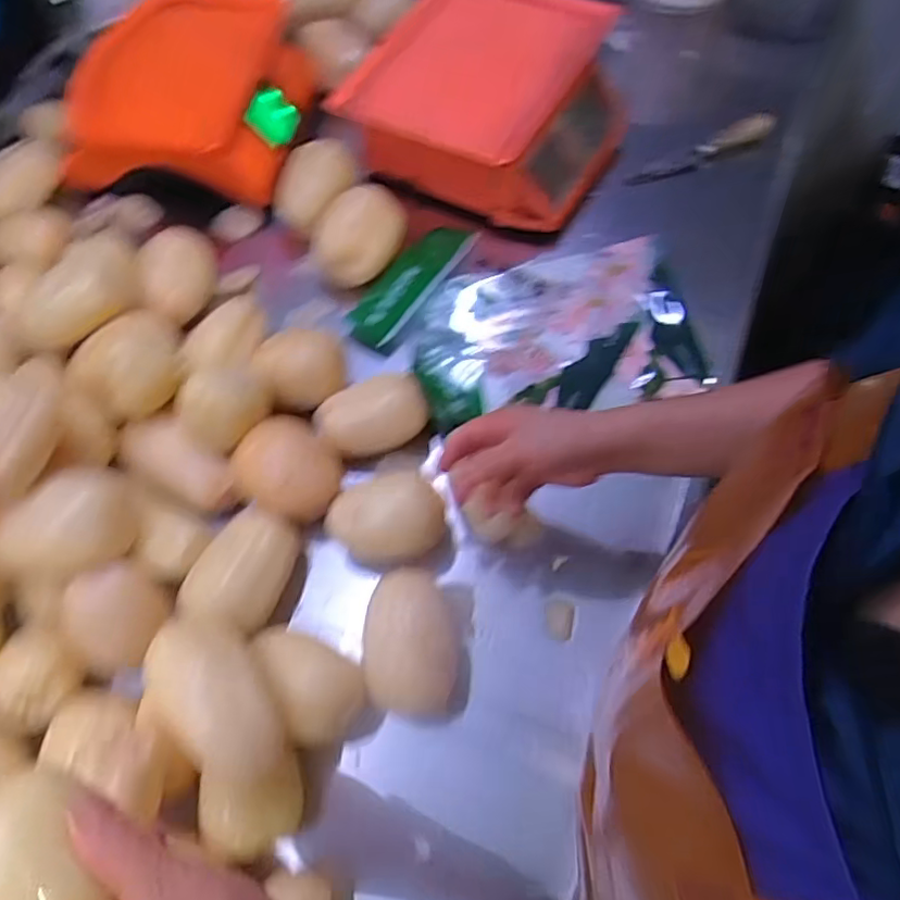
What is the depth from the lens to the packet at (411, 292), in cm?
76.2
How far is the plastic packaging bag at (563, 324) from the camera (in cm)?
70.3
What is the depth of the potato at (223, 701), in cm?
49.6
